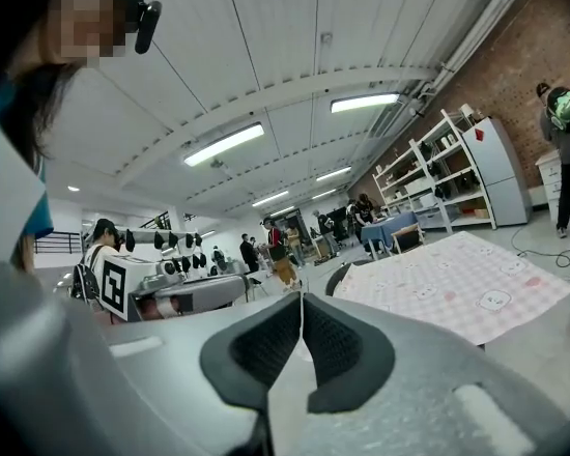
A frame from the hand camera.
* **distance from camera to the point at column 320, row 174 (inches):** 191
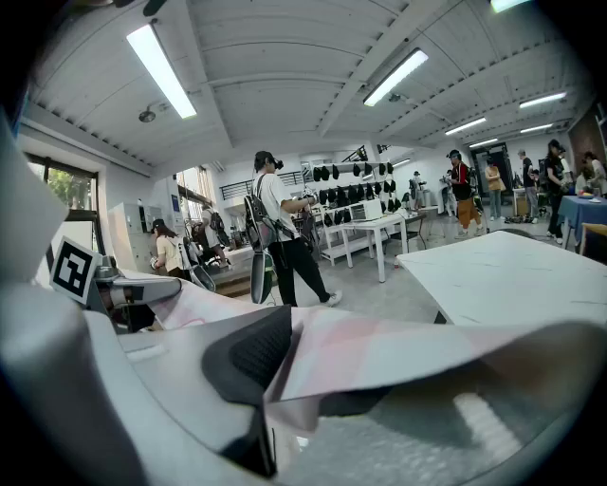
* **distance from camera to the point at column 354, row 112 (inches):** 88
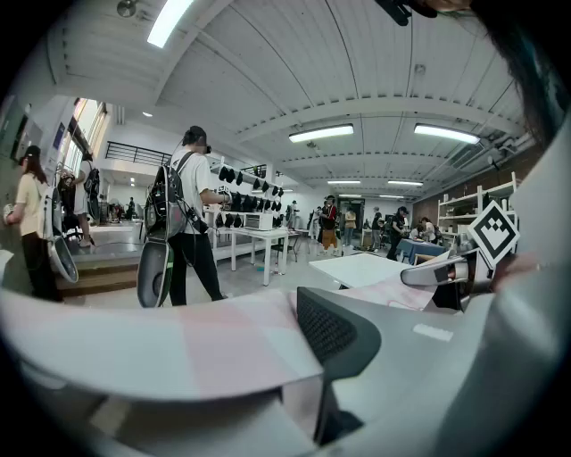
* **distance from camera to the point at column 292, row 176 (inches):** 191
